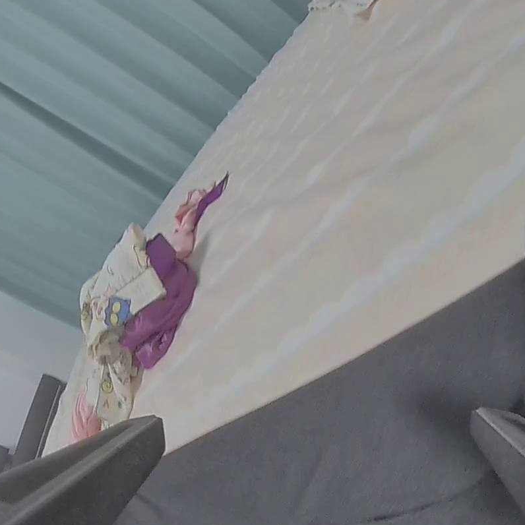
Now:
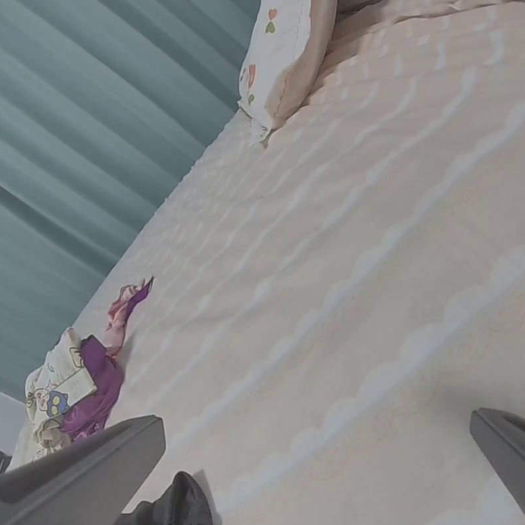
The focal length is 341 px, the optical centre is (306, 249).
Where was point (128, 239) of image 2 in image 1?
[190, 155]
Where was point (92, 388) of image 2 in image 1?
[160, 291]
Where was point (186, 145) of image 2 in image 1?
[249, 62]
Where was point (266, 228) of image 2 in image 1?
[402, 75]
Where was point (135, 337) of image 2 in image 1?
[210, 236]
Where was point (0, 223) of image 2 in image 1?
[54, 151]
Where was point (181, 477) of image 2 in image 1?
[318, 388]
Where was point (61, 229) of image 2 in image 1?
[118, 154]
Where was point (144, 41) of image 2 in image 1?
out of view
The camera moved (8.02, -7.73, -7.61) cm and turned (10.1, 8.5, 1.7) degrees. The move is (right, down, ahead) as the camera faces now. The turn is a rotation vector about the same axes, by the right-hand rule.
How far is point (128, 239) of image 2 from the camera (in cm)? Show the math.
Same point in image 1: (190, 155)
Lens distortion: too large to triangulate
Depth by eye ≈ 166.6 cm
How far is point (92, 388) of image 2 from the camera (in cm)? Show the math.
Same point in image 1: (160, 291)
Lens distortion: too large to triangulate
Depth by eye ≈ 42.4 cm
